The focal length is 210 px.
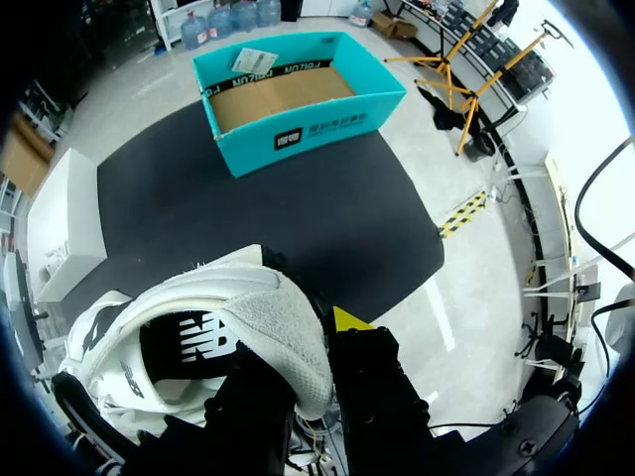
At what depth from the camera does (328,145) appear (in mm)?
471

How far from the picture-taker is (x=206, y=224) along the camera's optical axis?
0.391 m

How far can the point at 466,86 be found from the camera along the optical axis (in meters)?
1.746

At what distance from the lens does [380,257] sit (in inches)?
17.73

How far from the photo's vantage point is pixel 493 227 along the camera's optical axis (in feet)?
5.097

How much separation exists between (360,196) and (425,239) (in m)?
0.199

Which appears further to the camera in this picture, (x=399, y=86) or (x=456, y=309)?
(x=456, y=309)

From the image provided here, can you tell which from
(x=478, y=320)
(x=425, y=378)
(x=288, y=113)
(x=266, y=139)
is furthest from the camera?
(x=478, y=320)

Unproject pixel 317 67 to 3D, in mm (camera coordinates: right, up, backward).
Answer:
(-4, 515, -502)

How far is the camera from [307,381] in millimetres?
67

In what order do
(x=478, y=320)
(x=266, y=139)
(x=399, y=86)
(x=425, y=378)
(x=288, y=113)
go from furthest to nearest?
(x=478, y=320)
(x=425, y=378)
(x=399, y=86)
(x=266, y=139)
(x=288, y=113)

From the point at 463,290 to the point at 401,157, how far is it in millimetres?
1184

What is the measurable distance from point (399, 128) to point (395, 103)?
133.2 centimetres

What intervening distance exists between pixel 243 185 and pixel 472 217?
186.5cm

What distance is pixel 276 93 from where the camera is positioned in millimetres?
463

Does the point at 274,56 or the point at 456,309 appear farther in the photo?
the point at 456,309

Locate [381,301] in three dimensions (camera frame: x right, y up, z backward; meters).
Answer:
(0.138, -0.151, -0.435)

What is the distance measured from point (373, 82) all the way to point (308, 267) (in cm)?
48.3

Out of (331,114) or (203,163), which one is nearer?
(331,114)

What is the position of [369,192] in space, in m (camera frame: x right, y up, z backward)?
(0.116, 0.095, -0.469)

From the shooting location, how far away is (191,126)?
1.367 feet

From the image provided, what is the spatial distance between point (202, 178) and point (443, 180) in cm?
170.4

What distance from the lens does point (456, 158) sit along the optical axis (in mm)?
1573
